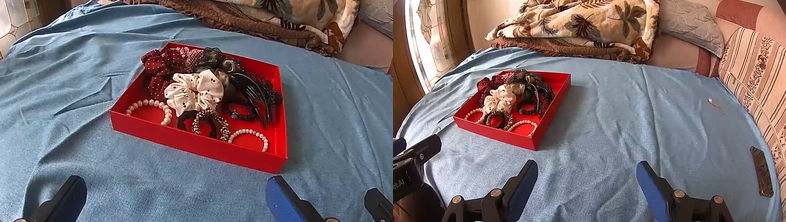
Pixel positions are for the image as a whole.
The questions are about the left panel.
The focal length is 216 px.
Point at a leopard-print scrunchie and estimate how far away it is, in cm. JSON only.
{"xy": [211, 123], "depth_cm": 30.1}
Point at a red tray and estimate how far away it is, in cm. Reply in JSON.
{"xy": [199, 150], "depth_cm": 26.9}
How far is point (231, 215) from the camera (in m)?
0.21
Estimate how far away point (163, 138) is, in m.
0.28
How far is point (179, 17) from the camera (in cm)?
61.4
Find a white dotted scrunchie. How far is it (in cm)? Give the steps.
Position in the image: (196, 92)
Edge pixels: (165, 97), (224, 88)
Apparent size = √((224 - 165)² + (97 - 88)²) = 60 px
Real size ≈ 8.9 cm
Depth = focal length · real size / apparent size = 216 · 8.9 / 60 = 32.0 cm
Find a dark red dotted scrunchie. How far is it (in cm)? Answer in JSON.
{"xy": [157, 68], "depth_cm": 34.0}
